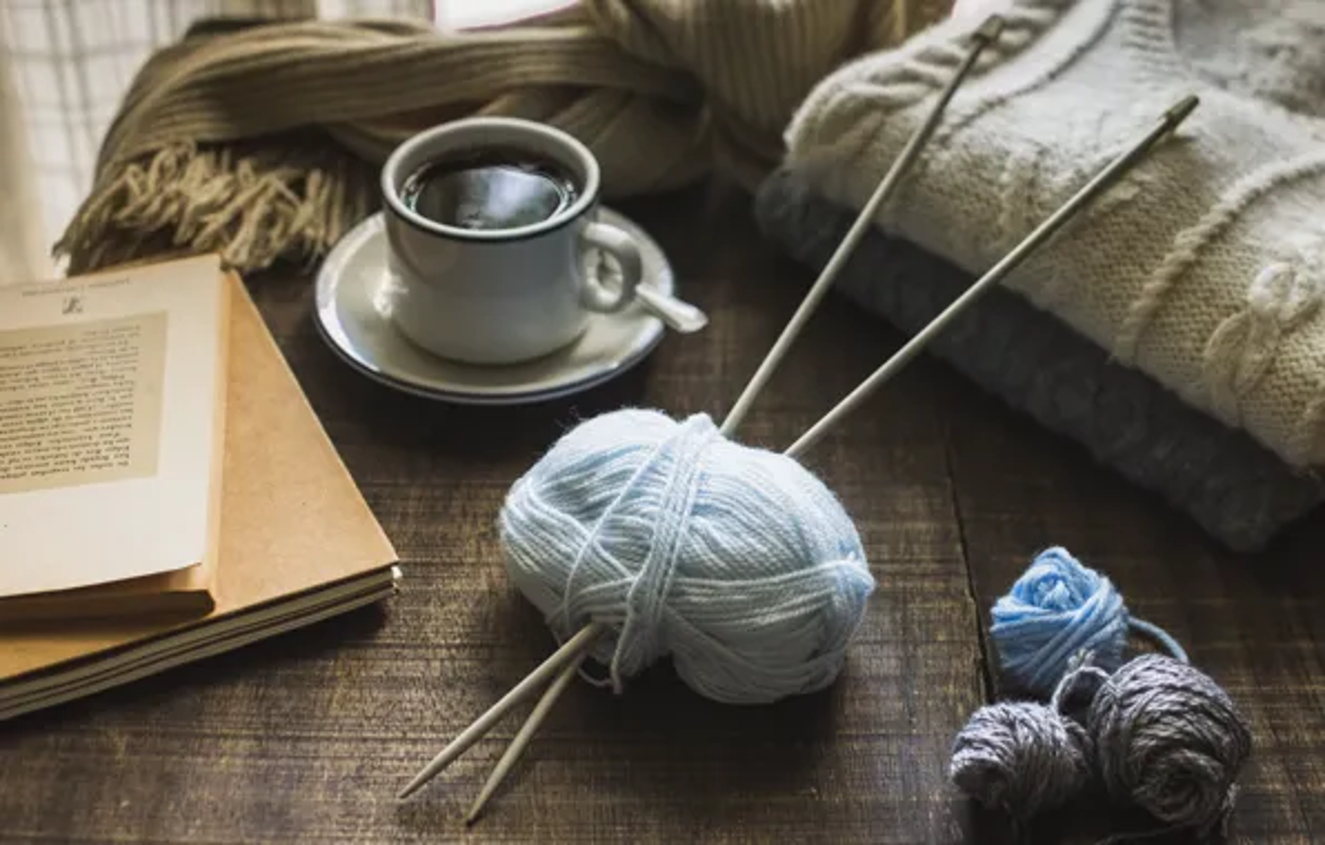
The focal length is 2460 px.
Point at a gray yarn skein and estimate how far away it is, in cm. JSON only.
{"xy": [1170, 741], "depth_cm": 78.1}
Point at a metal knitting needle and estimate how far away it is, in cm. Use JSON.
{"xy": [728, 423], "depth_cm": 88.3}
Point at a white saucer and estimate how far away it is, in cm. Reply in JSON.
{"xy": [472, 383], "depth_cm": 92.6}
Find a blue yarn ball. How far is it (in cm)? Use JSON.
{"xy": [688, 557], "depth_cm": 80.4}
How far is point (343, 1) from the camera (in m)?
1.095
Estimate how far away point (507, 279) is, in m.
0.909
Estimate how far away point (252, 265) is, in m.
0.977
